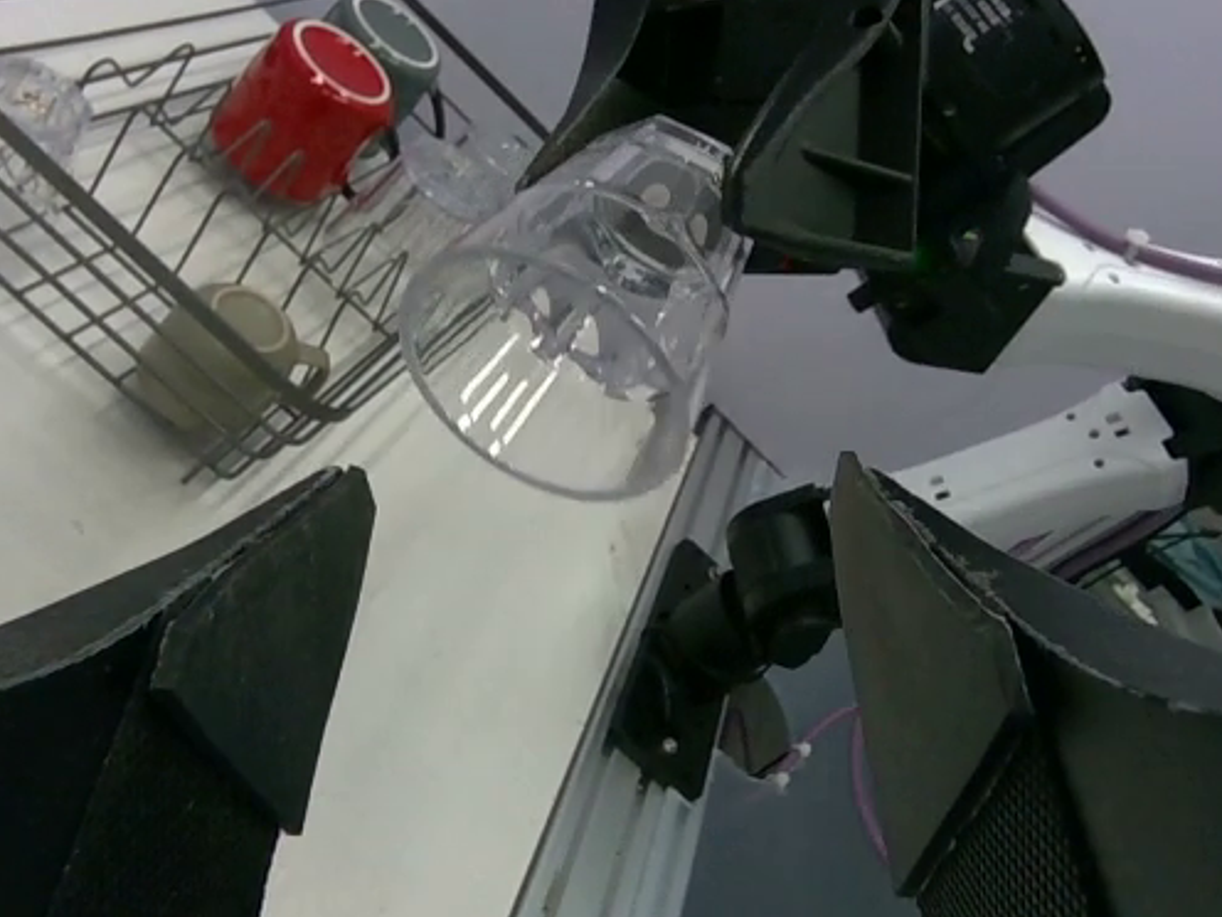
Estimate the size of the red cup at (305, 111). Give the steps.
Real span ≈ 11.3 cm
Edges: (251, 180), (359, 45)
Apparent span = √((359 - 251)² + (180 - 45)²) = 173 px
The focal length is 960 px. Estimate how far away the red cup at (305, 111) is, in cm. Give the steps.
Depth = focal length × real span / apparent span = 960 × 11.3 / 173 = 62.7 cm
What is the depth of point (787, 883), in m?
0.60
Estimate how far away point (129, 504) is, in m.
0.45
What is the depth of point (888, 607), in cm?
12.7
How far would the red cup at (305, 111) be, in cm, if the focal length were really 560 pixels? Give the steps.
Depth = focal length × real span / apparent span = 560 × 11.3 / 173 = 36.6 cm
